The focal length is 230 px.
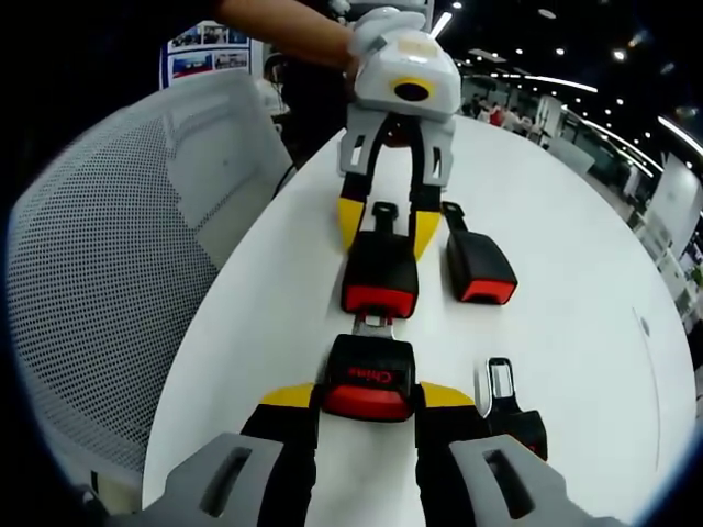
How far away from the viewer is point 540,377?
131 millimetres

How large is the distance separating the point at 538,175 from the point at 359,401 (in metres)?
0.740

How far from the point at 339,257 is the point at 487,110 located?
5260 mm

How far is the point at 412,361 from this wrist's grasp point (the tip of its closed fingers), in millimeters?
30

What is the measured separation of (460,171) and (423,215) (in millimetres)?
283

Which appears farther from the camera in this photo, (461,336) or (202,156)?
(202,156)

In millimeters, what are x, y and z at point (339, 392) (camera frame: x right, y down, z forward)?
(-9, 58, 100)

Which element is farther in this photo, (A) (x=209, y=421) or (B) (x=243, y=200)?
(B) (x=243, y=200)

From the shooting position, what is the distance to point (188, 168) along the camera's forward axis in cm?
21.6

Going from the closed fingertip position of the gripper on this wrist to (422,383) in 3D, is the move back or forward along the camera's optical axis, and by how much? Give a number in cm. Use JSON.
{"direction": "back", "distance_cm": 2.5}

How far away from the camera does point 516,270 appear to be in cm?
21.1

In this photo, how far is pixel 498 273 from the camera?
0.161 meters

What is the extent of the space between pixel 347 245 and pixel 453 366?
129mm

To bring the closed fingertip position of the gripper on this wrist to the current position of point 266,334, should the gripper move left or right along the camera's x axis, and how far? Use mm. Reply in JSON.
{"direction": "left", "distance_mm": 70}

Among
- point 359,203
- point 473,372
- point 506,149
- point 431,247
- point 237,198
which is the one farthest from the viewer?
point 506,149

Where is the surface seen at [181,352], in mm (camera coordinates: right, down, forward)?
(-135, 62, 130)

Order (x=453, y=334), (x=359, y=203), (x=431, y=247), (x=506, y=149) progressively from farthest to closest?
(x=506, y=149) > (x=431, y=247) > (x=359, y=203) > (x=453, y=334)

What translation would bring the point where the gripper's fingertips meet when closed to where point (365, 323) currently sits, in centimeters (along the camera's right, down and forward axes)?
(0.0, -2.7, 2.5)

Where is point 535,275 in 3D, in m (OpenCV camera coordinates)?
(0.198, 0.005, 0.208)

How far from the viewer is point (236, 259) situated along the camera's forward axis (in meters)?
0.199

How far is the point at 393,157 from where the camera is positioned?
39.6cm

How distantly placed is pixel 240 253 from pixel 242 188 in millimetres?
138

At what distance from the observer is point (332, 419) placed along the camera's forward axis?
0.116m

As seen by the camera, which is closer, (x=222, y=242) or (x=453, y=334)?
(x=453, y=334)

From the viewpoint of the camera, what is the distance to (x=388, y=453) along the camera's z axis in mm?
103

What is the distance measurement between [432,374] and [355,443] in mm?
66

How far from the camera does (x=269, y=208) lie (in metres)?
0.259
